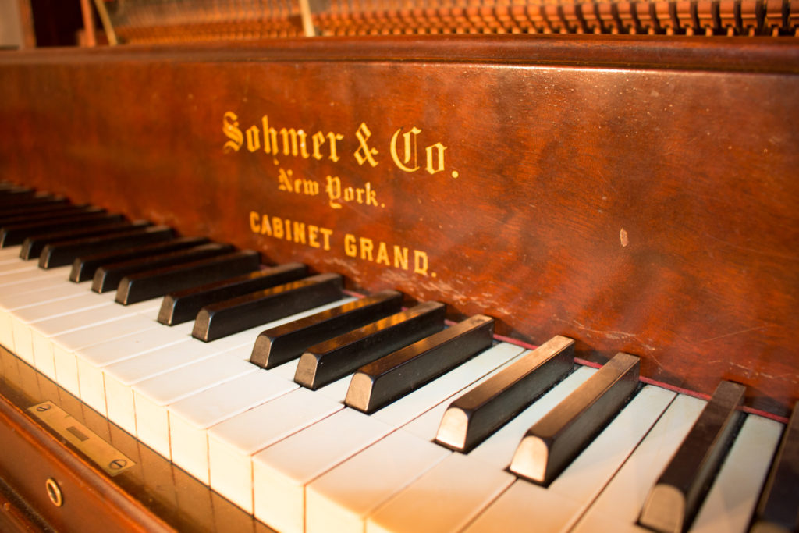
- Give me the range from the camera to the white piano key at x=167, y=364. [m]
- Roughly 0.396 metres from the viewpoint.
- Estimate depth: the black piano key at x=367, y=343. [m]
- Depth: 0.398 metres.
- Find the depth of point x=306, y=194. [m]
- Close to 0.495 metres.
- What is the distance between the camera and point x=483, y=191 in m?
- Depth: 0.413 metres.
- what is distance of point x=536, y=86 to the camera
[m]
- Estimated at 0.383 metres.
- How far is point x=431, y=314 from me, looking through this camera in m?
- Close to 0.430 metres.
- Give an estimate of the distance between the white piano key at x=167, y=364 and the black piano key at x=367, y=343. [m]
- Roughly 0.089 metres in a straight line.
